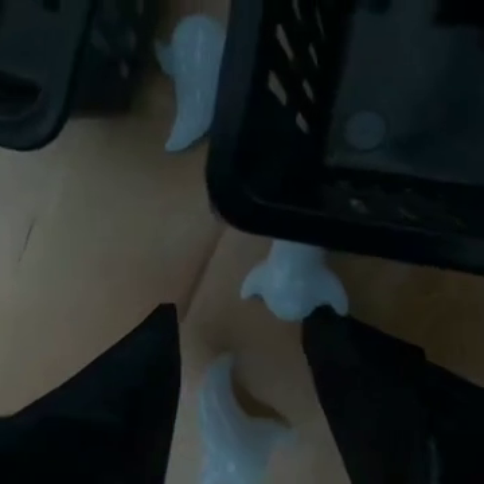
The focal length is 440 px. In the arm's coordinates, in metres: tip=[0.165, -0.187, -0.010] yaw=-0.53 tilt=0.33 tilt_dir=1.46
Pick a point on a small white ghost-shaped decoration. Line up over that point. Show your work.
Small white ghost-shaped decoration: at (292, 280)
Spot straight below the gripper: (253, 321)
Offset right in the picture ≈ 0.010 m
Offset up in the picture ≈ 0.011 m
Picture right, in the arm's axes = (cos(yaw), sin(yaw)) = (cos(-0.53), sin(-0.53)) = (0.863, -0.506)
Picture up, in the arm's axes = (-sin(yaw), cos(yaw)) = (0.506, 0.863)
Move = offset right × picture right + offset up × picture up = 0.010 × (0.863, -0.506) + 0.011 × (0.506, 0.863) = (0.014, 0.004) m
Target = tip + move = (0.165, -0.187) + (0.014, 0.004) = (0.179, -0.183) m
Distance to move = √(0.014² + 0.004²) = 0.015 m
Lined up already (within 0.02 m)? 0.015 < 0.02, so yes
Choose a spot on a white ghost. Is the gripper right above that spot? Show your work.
White ghost: at (241, 437)
Spot straight below the gripper: (253, 321)
Offset right in the picture ≈ -0.002 m
Offset up in the picture ≈ -0.032 m
Picture right, in the arm's axes = (cos(yaw), sin(yaw)) = (cos(-0.53), sin(-0.53)) = (0.863, -0.506)
Picture up, in the arm's axes = (-sin(yaw), cos(yaw)) = (0.506, 0.863)
Move = offset right × picture right + offset up × picture up = -0.002 × (0.863, -0.506) + (-0.032) × (0.506, 0.863) = (-0.018, -0.027) m
Target = tip + move = (0.165, -0.187) + (-0.018, -0.027) = (0.147, -0.214) m
Distance to move = √((-0.018)² + (-0.027)²) = 0.032 m
Lined up (within 0.02 m)? 0.032 ≥ 0.02, so no
